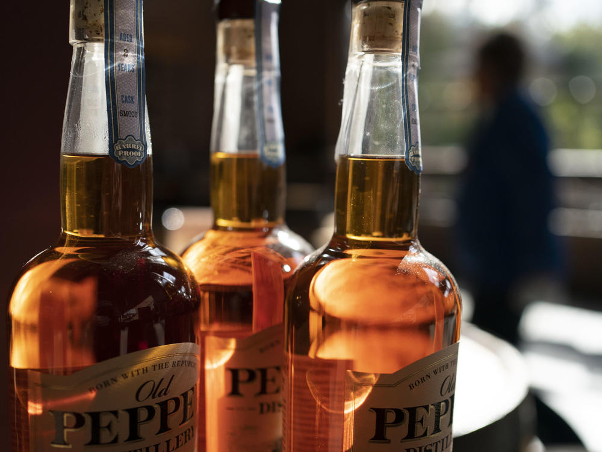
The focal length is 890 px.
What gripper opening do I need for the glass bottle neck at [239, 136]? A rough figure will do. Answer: ~4 cm.
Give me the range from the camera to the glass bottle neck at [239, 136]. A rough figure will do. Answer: ~47 cm.
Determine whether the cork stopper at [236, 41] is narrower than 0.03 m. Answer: Yes.
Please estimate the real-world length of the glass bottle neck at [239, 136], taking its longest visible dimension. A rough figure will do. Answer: ~11 cm.
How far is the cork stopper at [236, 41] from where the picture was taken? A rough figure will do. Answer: ~45 cm.
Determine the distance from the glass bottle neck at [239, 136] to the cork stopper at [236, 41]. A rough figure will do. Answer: ~5 cm.
